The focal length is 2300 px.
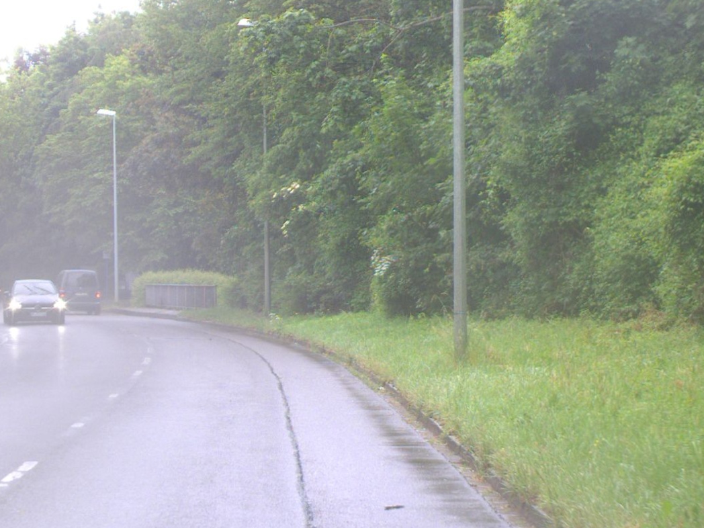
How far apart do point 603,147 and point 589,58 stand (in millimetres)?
1891

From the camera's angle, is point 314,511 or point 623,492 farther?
point 314,511

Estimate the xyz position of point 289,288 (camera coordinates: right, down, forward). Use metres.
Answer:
(-1.80, 0.70, 66.30)

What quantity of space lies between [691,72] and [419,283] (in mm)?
13185

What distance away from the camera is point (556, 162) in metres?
41.2

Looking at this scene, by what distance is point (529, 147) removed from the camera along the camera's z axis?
42.1m

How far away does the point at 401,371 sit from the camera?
104 ft

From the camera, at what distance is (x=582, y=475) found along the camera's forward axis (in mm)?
14357

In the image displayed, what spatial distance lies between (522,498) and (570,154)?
25780mm

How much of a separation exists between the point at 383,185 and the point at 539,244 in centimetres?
585

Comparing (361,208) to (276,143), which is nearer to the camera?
(361,208)

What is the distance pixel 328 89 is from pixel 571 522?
2046 inches

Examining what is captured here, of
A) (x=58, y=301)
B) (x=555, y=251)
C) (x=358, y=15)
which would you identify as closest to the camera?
(x=555, y=251)

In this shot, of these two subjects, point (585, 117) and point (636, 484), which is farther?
point (585, 117)

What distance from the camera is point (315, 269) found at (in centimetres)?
6487

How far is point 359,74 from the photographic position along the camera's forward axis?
210ft

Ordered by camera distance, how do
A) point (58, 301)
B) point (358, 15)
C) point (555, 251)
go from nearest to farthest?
point (555, 251), point (358, 15), point (58, 301)

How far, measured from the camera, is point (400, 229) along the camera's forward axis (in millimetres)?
50229

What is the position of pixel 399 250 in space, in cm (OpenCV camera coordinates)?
(105, -28, 5058)

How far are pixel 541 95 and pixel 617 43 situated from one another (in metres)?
1.98

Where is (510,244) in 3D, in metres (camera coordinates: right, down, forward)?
(3.08, -0.37, 44.92)

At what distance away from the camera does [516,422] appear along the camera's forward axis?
63.4ft

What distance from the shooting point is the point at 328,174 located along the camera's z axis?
206ft
